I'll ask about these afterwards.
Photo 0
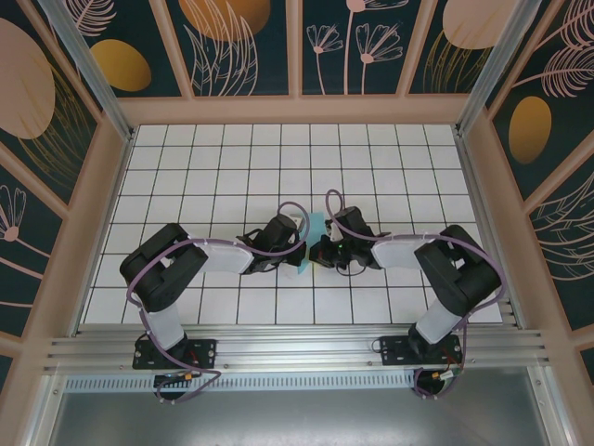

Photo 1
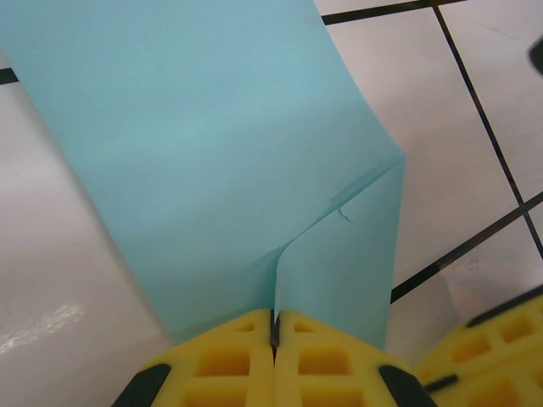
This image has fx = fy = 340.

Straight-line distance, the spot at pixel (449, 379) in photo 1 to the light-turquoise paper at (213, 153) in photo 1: 3.4 inches.
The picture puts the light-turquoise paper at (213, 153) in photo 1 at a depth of 3.9 inches.
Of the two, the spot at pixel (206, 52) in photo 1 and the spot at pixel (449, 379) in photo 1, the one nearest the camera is the spot at pixel (449, 379) in photo 1.
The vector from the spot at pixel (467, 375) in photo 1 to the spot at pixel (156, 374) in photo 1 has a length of 2.7 inches.
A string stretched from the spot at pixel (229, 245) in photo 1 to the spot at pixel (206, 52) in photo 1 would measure 2.4 inches.
